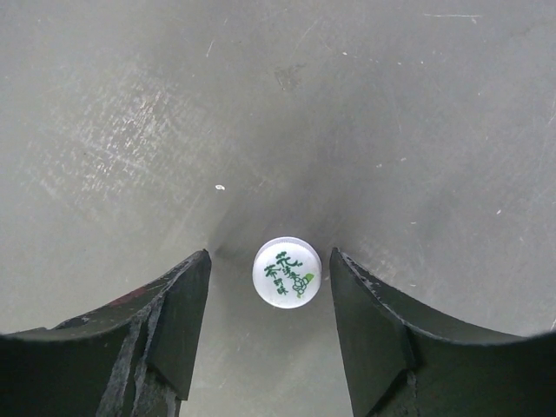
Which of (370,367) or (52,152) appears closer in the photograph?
(370,367)

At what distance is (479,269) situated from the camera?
0.498 feet

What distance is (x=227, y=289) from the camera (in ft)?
0.518

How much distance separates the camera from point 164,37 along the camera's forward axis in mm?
146

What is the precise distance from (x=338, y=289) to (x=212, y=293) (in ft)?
0.202

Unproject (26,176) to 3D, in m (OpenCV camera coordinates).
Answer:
(-0.117, -0.016, 0.156)

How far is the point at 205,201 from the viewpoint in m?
0.154

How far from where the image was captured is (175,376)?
9.8 cm

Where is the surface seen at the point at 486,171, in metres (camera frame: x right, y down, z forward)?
(0.090, -0.017, 0.146)

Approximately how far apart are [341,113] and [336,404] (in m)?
0.136

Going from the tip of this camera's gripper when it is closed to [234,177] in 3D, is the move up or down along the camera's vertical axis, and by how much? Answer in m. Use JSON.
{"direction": "up", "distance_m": 0.035}

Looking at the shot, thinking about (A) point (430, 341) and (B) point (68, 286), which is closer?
(A) point (430, 341)

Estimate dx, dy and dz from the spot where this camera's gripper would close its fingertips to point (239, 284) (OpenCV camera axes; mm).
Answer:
(-14, 14, 8)

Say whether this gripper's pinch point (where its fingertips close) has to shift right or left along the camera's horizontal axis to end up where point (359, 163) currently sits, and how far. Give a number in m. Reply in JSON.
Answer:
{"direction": "right", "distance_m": 0.039}

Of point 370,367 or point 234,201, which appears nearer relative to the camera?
point 370,367

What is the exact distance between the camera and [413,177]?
148 millimetres

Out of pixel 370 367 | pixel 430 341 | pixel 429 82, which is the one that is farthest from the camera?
pixel 429 82

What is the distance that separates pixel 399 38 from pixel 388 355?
0.127 meters

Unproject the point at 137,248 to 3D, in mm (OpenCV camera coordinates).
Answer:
(-65, 17, 158)

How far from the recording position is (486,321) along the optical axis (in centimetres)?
15.4

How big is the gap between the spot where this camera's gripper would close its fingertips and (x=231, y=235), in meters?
0.020

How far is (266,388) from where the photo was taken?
163 millimetres

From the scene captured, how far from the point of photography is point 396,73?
0.470 feet

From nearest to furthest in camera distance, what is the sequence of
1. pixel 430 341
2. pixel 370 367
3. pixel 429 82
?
1. pixel 430 341
2. pixel 370 367
3. pixel 429 82

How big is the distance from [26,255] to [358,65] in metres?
0.176

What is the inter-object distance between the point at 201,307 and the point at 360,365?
6.3 cm

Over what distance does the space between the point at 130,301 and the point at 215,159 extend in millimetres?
79
